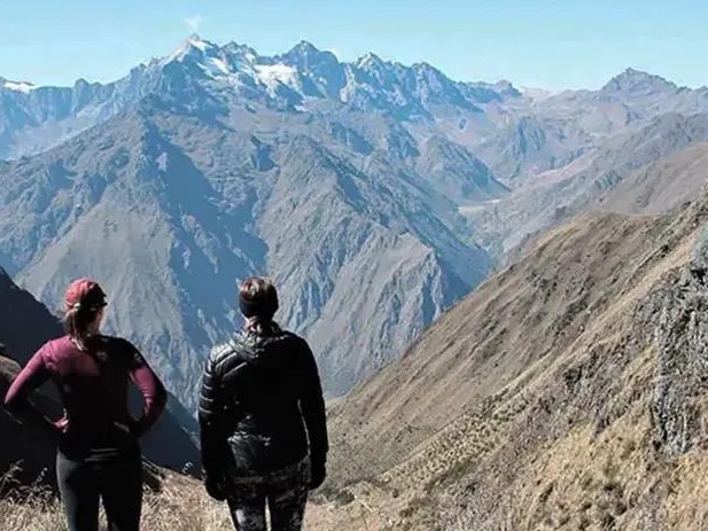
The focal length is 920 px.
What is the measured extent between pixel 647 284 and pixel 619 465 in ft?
127

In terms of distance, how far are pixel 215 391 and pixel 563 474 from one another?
58.4 ft

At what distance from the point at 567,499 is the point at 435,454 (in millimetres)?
46091

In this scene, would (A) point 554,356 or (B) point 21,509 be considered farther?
(A) point 554,356

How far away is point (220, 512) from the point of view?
31.9 feet

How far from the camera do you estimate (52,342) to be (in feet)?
26.0

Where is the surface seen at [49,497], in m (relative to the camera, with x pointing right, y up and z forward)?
(-3.72, -2.84, 11.14)

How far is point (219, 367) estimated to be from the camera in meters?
8.00

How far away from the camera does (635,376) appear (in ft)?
84.3

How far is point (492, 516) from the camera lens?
25712 millimetres

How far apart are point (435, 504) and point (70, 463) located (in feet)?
112

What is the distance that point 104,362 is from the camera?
25.8 feet

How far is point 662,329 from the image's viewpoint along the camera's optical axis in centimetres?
2265

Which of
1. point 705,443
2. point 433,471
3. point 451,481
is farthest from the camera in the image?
point 433,471

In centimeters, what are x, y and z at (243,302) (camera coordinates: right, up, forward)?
(-98, -33, 810)

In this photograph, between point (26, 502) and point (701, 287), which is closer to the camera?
point (26, 502)

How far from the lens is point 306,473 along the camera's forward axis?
27.5 feet

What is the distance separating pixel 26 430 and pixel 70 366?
4939 centimetres

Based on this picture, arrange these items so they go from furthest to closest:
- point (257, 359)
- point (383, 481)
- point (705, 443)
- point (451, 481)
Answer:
1. point (383, 481)
2. point (451, 481)
3. point (705, 443)
4. point (257, 359)

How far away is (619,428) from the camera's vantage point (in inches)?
909

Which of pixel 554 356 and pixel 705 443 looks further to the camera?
pixel 554 356

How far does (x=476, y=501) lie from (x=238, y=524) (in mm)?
23906

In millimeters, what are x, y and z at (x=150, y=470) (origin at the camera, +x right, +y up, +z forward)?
(-12290, -12427, 55184)
